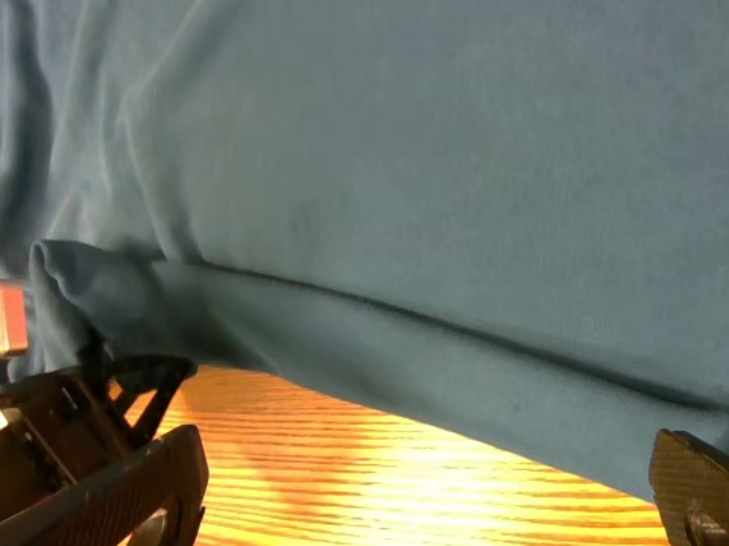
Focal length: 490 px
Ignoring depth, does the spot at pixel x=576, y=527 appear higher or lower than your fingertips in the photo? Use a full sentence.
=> The spot at pixel x=576, y=527 is lower in the photo.
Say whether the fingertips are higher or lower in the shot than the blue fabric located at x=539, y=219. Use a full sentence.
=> In the shot, the fingertips appear lower than the blue fabric located at x=539, y=219.
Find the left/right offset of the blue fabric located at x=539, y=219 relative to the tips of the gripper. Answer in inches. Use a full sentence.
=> For the fingers to line up with the blue fabric located at x=539, y=219, the hand should shift 2.0 inches to the right.
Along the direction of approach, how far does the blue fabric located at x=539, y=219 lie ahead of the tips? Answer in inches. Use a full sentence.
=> The gripper's remaining advance to be level with the blue fabric located at x=539, y=219 is 6.7 inches.
